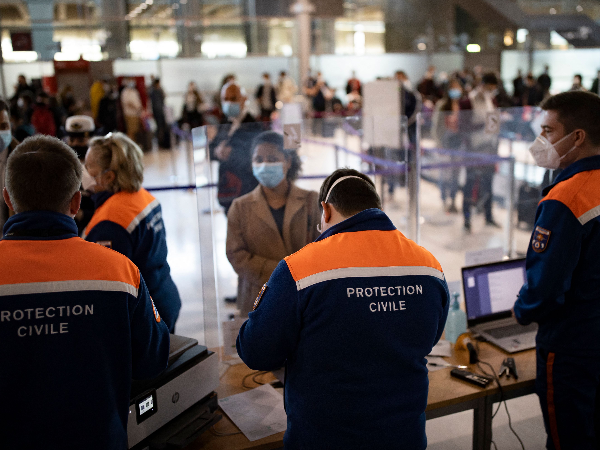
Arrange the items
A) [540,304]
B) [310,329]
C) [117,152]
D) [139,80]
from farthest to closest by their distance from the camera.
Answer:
[139,80]
[117,152]
[540,304]
[310,329]

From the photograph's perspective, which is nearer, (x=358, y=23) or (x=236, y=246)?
(x=236, y=246)

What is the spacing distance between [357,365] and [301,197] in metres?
1.32

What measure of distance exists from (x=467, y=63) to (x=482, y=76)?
19.4 feet

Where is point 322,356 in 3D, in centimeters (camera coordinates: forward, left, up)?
(139, -6, -34)

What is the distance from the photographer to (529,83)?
43.2 feet

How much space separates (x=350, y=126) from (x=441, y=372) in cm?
168

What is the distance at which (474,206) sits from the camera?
19.5 feet

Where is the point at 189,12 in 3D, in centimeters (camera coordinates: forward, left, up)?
(1650, 334, 643)

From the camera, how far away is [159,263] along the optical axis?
2526 millimetres

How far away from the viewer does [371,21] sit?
19027 mm

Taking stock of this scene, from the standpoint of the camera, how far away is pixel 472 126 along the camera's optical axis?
574 cm

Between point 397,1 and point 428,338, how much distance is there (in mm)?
19948

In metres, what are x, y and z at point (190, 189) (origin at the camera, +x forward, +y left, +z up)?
(4.75, 0.95, 0.31)

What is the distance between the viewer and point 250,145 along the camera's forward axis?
103 inches

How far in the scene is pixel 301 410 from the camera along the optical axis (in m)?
1.46

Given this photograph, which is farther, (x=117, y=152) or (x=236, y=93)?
(x=236, y=93)

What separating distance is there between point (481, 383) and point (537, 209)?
70cm

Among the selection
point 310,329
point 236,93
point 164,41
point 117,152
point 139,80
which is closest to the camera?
point 310,329

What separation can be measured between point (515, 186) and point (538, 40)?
631 inches

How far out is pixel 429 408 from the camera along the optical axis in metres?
1.97

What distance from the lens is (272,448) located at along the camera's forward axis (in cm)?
178
